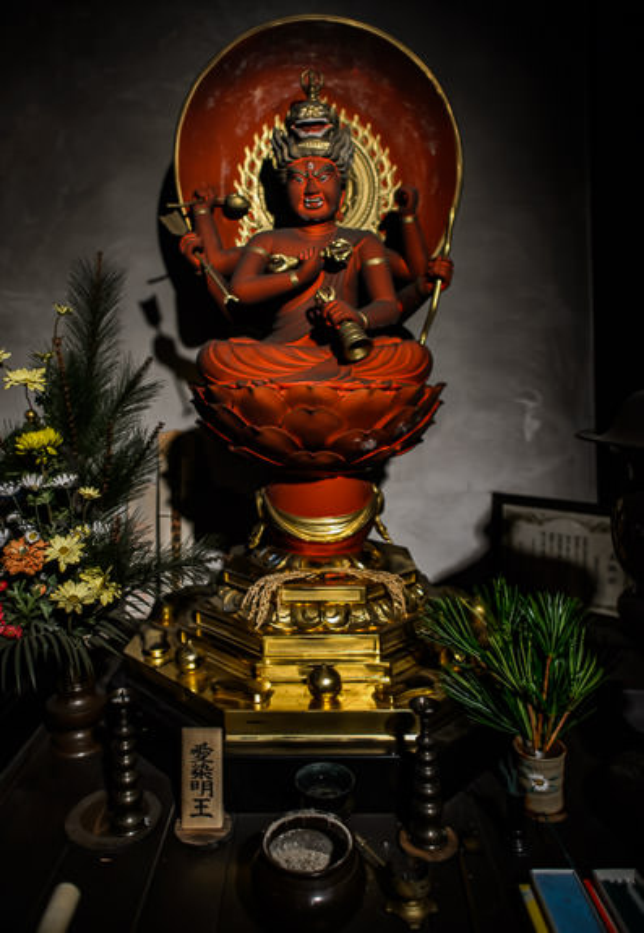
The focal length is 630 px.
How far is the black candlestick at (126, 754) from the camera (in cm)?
122.1
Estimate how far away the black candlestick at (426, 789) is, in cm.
114.6
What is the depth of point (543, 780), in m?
1.199
